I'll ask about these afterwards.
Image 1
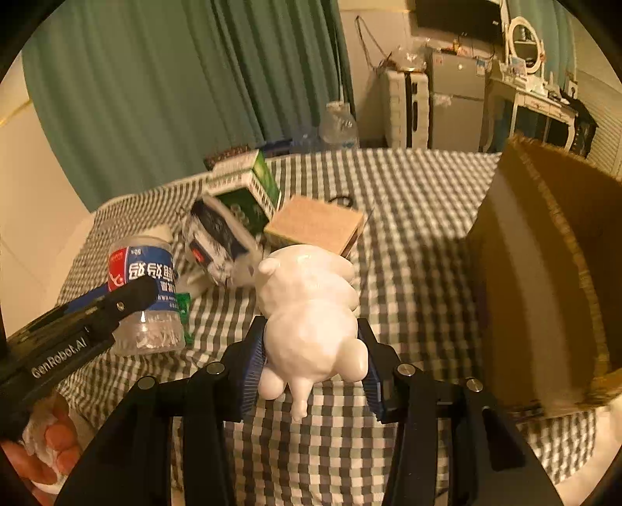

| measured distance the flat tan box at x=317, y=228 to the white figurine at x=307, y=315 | 0.191m. |
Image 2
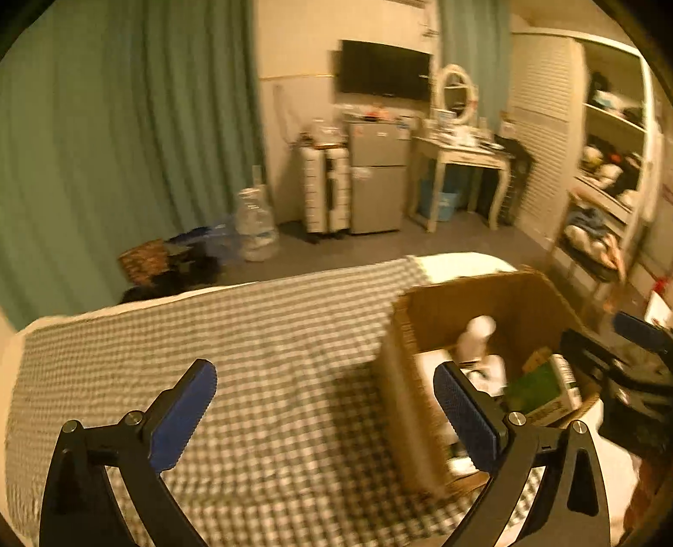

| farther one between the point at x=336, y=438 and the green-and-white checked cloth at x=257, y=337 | The green-and-white checked cloth at x=257, y=337. |
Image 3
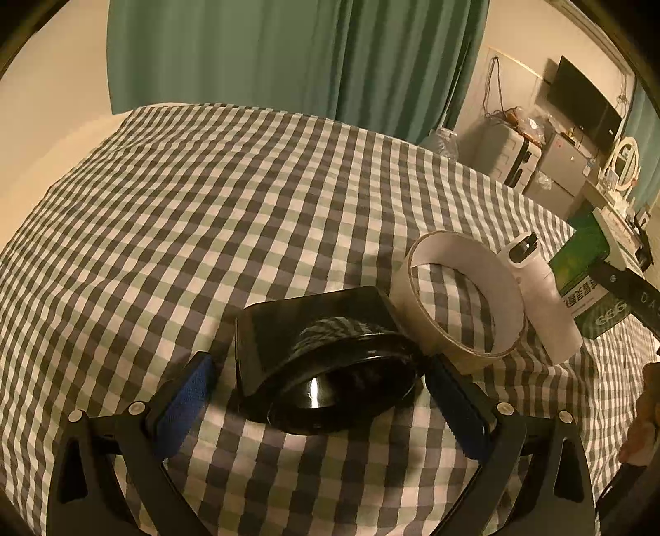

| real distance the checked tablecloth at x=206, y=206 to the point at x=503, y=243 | 0.247m. |
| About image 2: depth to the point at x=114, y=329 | 0.401m. |
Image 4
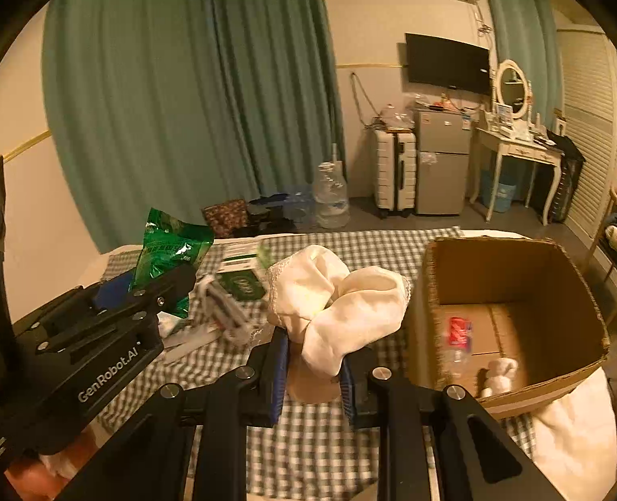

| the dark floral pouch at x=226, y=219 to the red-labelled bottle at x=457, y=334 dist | 1.713m. |
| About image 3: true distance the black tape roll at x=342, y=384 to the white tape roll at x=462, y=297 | 0.094m. |
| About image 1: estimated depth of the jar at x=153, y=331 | 0.141m. |
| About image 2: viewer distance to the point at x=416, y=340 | 0.361m. |
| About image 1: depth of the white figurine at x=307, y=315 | 0.096m. |
